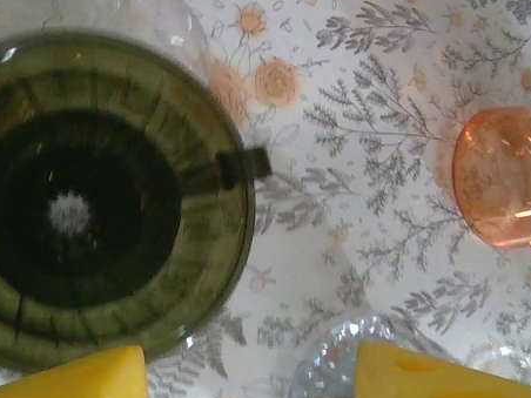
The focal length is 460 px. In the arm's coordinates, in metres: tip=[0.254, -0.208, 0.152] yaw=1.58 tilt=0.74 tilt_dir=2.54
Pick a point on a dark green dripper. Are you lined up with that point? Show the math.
Dark green dripper: at (68, 203)
Where the gripper would land if it went straight down: (166, 329)
Offset right in the picture ≈ -0.023 m
Offset up in the picture ≈ 0.048 m
Picture right, in the arm's axes = (cos(yaw), sin(yaw)) = (cos(1.58), sin(1.58)) = (-0.009, 1.000)
Picture up, in the arm's axes = (-sin(yaw), cos(yaw)) = (-1.000, -0.009)
Move = offset right · picture right + offset up · picture up = -0.023 · (-0.009, 1.000) + 0.048 · (-1.000, -0.009) = (-0.048, -0.023) m
New position = tip + move = (0.254, -0.208) + (-0.048, -0.023) = (0.206, -0.231) m
Length of the move = √((-0.048)² + (-0.023)²) = 0.053 m
Lined up (within 0.02 m)? 0.053 ≥ 0.02, so no
